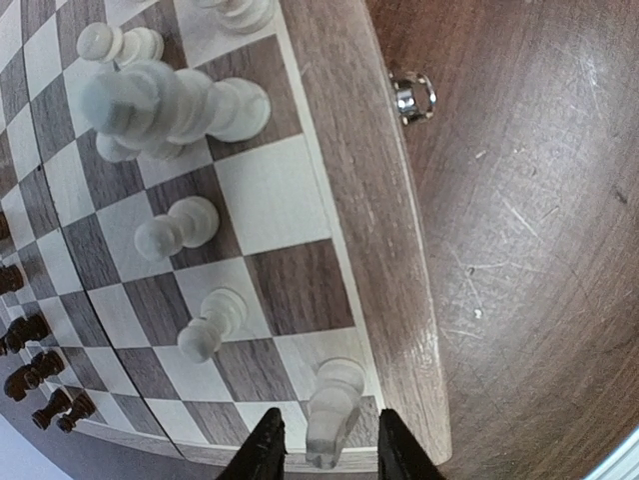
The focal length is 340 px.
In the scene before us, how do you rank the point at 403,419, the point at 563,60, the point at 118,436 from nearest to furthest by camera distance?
1. the point at 563,60
2. the point at 403,419
3. the point at 118,436

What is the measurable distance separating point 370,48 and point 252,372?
116 mm

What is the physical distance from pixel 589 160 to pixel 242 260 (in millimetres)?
129

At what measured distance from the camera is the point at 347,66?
0.264 ft

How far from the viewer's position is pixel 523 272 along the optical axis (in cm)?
11.4

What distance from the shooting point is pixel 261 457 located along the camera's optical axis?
6.6 centimetres

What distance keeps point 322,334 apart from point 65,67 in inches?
5.72

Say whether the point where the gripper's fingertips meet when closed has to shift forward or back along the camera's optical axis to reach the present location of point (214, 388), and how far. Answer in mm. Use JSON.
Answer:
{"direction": "forward", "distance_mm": 35}

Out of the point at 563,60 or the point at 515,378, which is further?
the point at 515,378

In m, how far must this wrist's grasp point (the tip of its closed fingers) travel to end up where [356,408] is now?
0.010

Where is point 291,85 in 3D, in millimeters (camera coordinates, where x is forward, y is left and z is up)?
(85, 10, 45)

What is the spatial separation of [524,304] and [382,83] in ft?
0.323

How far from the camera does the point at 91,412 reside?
16.3 cm

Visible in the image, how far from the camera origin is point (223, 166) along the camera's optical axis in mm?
96

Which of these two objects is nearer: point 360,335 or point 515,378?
point 360,335

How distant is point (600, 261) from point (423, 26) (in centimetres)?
11.2

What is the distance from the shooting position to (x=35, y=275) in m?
0.134

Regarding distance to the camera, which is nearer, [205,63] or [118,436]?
[205,63]

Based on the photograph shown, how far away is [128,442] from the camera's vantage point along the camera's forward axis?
168 mm

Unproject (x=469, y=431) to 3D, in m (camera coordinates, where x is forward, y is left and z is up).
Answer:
(0.144, -0.072, -0.092)

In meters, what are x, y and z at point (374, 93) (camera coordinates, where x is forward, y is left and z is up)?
(0.082, -0.012, 0.041)

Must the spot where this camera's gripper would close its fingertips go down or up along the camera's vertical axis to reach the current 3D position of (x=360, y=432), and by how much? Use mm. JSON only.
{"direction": "down", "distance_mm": 21}

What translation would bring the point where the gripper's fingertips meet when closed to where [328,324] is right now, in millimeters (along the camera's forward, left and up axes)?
(14, 1, 29)

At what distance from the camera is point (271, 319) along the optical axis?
111 mm

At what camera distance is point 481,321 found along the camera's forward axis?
0.123 m

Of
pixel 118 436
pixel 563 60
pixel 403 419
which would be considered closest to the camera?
pixel 563 60

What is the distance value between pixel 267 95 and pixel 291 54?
13mm
